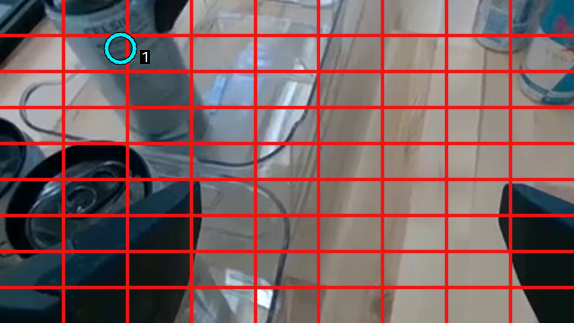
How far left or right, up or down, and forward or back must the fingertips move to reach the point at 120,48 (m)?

0.117 m left, 0.003 m up, 0.172 m forward

